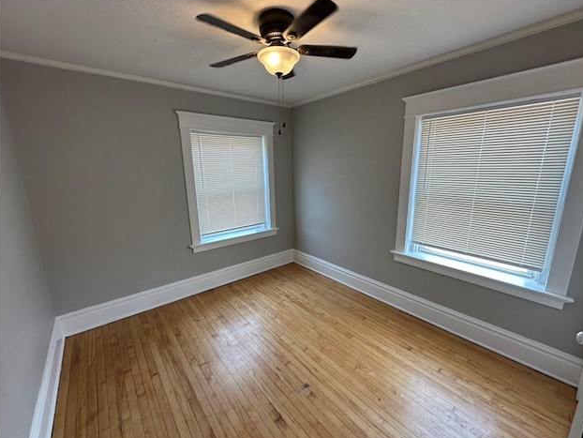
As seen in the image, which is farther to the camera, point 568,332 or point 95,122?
point 95,122

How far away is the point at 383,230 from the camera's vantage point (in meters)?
2.74

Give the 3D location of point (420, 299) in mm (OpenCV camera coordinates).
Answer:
(1323, 826, 2499)

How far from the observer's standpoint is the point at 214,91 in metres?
2.87

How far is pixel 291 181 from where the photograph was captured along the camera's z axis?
12.6 ft

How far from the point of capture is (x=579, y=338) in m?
1.14

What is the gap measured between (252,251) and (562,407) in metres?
3.15

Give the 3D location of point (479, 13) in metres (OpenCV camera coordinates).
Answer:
(1.13, -1.24, 1.46)

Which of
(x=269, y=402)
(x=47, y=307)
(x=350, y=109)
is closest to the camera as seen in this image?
(x=269, y=402)

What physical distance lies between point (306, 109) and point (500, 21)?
7.12ft

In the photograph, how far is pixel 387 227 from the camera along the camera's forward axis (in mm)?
2702

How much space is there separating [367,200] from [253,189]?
5.12 ft

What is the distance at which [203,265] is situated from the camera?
3.13 m

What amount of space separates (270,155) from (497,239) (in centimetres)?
271

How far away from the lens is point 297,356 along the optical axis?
205 cm

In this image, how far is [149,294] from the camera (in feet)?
9.09

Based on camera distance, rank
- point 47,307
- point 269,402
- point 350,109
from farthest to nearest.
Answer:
point 350,109 → point 47,307 → point 269,402

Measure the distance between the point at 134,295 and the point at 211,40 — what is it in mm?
2562

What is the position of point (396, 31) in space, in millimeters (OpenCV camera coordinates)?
(718, -1274, 1656)

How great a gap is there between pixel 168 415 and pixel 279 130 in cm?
327

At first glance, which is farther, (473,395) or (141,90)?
(141,90)

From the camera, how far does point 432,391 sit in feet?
5.58
